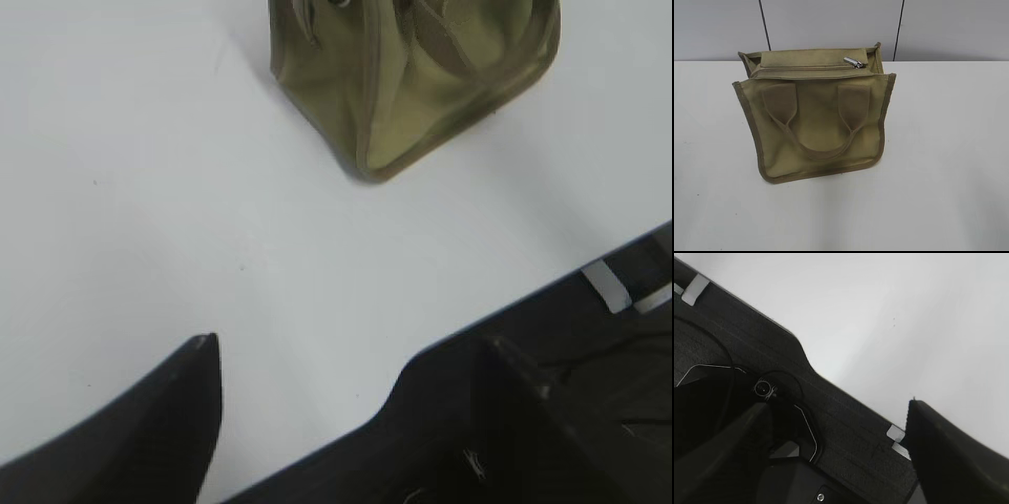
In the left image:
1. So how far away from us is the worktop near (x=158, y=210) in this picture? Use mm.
~386 mm
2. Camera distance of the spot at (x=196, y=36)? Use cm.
~47 cm
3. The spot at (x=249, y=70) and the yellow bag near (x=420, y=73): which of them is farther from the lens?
the spot at (x=249, y=70)
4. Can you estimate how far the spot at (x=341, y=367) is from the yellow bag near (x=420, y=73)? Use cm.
~21 cm
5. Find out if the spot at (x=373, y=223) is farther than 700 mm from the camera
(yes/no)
no
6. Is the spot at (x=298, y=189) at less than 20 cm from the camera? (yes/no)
no
